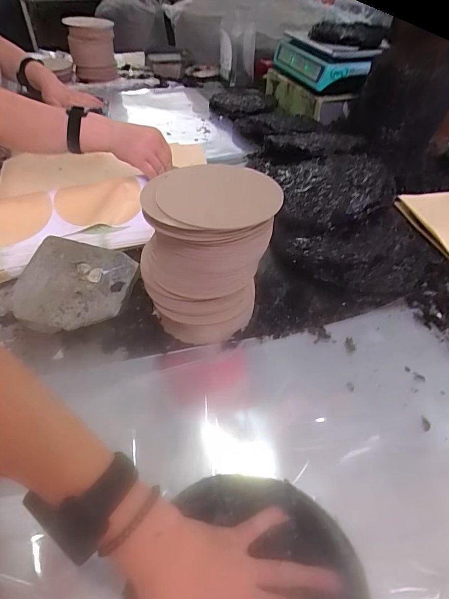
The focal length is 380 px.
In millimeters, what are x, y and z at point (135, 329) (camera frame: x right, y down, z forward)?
(-126, 42, 533)

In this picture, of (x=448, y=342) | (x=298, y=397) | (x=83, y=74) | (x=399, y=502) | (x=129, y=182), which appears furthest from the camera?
(x=83, y=74)

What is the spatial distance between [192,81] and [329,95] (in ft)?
1.90

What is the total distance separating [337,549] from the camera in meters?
0.30

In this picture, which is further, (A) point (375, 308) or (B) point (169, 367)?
(A) point (375, 308)

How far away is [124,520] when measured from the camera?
0.849 feet

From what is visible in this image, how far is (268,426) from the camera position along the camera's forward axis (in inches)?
17.38

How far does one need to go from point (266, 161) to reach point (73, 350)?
0.54m

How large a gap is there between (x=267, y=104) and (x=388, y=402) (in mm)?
919

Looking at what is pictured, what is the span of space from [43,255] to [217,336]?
0.29 meters

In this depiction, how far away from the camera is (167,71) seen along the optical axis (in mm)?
1359

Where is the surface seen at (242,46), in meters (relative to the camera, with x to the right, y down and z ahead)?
(0.062, -0.863, 1.283)

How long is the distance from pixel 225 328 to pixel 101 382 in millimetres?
173

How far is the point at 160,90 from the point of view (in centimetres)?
124.6

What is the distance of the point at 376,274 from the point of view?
0.57 metres

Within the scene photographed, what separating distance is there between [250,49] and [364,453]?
1.39 metres

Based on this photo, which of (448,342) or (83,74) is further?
(83,74)

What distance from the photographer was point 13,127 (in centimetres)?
62.3

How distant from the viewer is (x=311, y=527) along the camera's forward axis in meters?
0.31

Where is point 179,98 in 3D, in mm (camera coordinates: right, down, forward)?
(-142, -643, 1203)

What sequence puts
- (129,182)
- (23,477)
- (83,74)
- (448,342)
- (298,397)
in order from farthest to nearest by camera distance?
(83,74) > (129,182) > (448,342) > (298,397) > (23,477)

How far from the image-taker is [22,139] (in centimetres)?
63.6

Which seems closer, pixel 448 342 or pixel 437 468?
pixel 437 468
